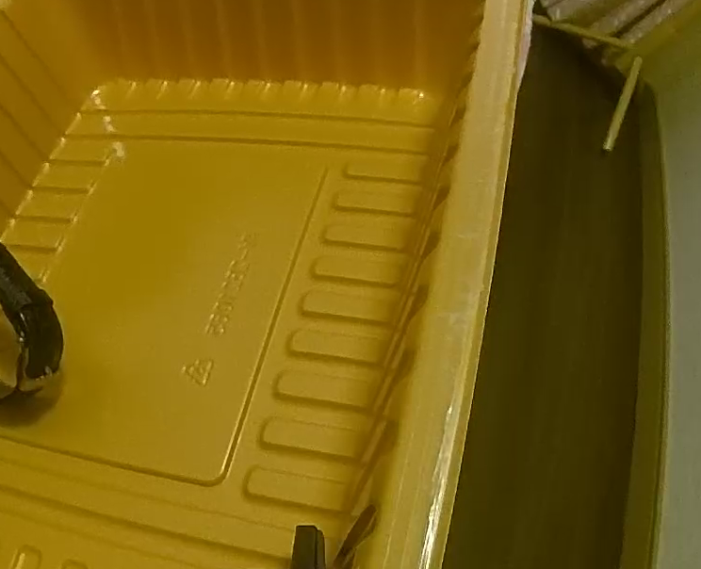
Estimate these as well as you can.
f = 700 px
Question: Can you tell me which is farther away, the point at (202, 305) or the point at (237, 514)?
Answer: The point at (202, 305)

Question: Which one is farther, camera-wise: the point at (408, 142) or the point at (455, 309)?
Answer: The point at (408, 142)

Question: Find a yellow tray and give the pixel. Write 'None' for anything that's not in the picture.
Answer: (486, 217)

